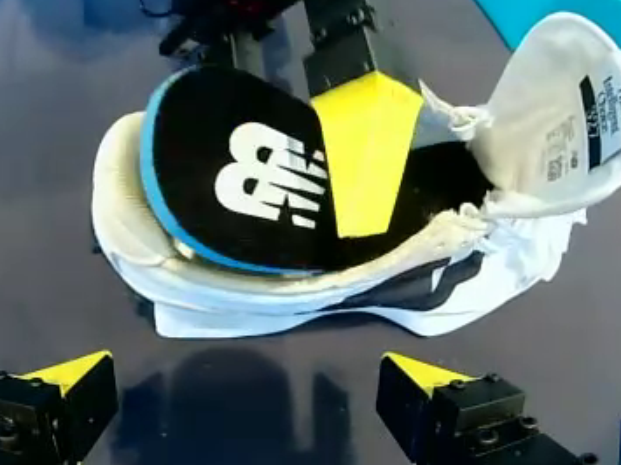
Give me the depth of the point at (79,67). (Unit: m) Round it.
0.23 metres

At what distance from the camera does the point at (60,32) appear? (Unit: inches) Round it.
10 inches

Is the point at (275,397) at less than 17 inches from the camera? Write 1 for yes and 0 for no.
1

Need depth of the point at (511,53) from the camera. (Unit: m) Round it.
0.34 metres

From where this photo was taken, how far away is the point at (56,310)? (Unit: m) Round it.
0.18 metres

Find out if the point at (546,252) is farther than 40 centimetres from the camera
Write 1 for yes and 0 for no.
0

